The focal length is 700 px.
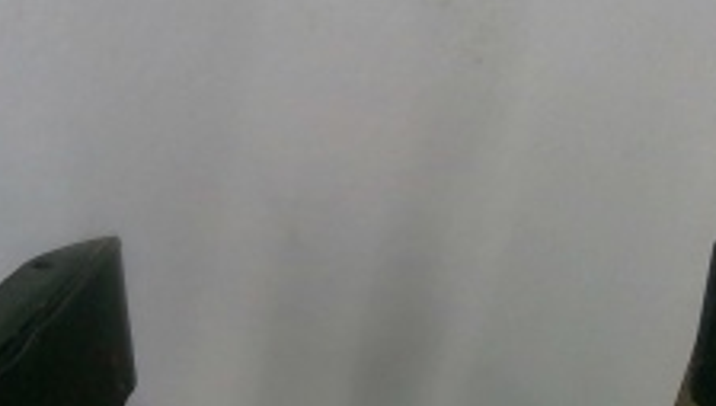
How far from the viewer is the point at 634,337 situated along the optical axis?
19.0cm

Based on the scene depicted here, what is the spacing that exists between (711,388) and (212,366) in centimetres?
13.1

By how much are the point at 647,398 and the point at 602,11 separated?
106 mm

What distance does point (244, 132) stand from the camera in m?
0.177

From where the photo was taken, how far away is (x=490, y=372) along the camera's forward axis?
0.191 meters

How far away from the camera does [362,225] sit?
18.3 cm

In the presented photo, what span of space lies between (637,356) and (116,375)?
14.9cm

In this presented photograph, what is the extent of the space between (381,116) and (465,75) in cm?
2.3

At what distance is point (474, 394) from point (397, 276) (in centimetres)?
4.1

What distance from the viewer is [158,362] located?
18.8cm

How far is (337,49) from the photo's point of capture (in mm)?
175

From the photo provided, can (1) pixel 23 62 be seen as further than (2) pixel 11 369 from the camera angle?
Yes

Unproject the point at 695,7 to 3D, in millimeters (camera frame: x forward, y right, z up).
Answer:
(176, 84, 48)

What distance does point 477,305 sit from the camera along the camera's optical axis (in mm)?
187

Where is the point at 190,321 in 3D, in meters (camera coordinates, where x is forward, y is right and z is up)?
(0.186, -0.045, -0.032)

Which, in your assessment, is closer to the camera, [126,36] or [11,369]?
[11,369]

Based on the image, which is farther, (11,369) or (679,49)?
(679,49)

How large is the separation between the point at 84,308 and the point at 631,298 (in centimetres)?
15.2

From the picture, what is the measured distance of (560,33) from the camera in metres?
0.176

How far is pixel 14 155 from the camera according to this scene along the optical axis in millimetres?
176

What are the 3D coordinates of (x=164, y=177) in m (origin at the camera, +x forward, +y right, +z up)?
(0.179, -0.050, 0.006)
